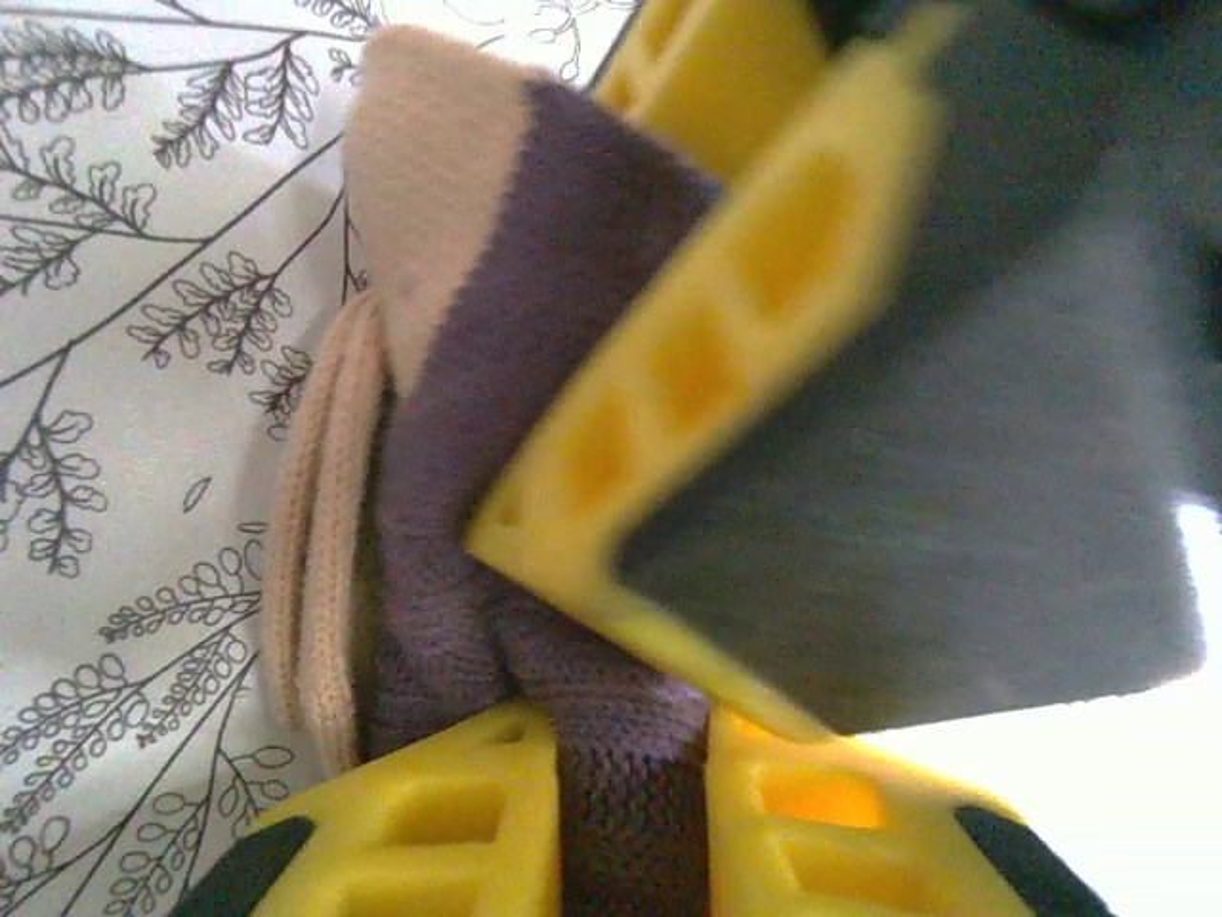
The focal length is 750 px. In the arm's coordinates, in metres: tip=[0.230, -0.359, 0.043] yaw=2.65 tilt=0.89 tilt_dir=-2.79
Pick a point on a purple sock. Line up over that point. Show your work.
Purple sock: pixel (499, 363)
Spot straight below the gripper: (516, 707)
Offset right in the picture ≈ -0.025 m
Offset up in the picture ≈ 0.041 m
Picture right, in the arm's axes = (cos(yaw), sin(yaw)) = (cos(2.65), sin(2.65)) = (-0.882, 0.472)
Picture up, in the arm's axes = (-sin(yaw), cos(yaw)) = (-0.472, -0.882)
Move = offset right · picture right + offset up · picture up = -0.025 · (-0.882, 0.472) + 0.041 · (-0.472, -0.882) = (0.003, -0.048) m
Target = tip + move = (0.230, -0.359) + (0.003, -0.048) = (0.233, -0.407) m
Distance to move = √(0.003² + (-0.048)²) = 0.048 m
Lined up to begin with (within 0.02 m)? 0.048 ≥ 0.02, so no
